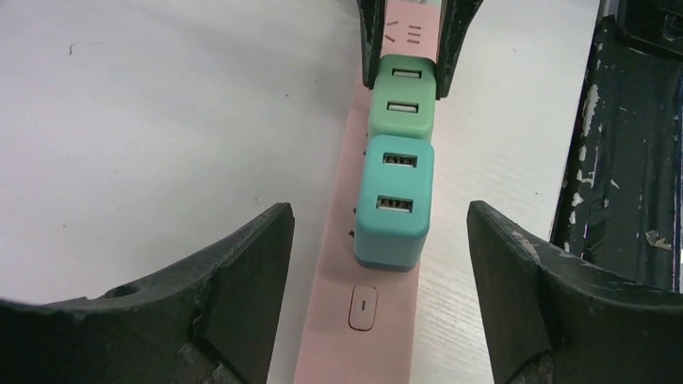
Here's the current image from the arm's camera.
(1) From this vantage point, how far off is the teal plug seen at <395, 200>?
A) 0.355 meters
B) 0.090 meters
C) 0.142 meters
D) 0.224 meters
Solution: C
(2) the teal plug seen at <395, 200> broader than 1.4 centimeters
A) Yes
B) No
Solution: A
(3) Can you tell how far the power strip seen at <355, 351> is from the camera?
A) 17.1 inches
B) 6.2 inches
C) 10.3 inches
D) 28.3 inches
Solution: B
